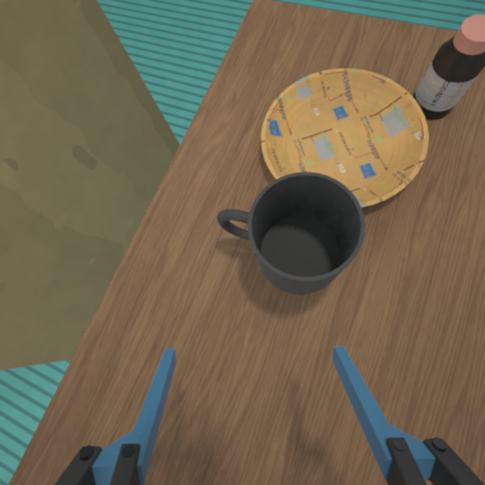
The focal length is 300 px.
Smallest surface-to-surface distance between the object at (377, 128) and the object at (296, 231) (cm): 0.5
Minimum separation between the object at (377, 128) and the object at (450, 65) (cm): 0.8
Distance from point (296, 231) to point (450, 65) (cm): 21.1
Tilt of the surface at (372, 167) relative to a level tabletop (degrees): 0
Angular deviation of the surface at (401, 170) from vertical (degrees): 50
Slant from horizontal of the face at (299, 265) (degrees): 0
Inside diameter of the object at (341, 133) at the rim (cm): 16.7
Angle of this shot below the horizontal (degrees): 72
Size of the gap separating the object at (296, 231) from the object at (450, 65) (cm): 16.9
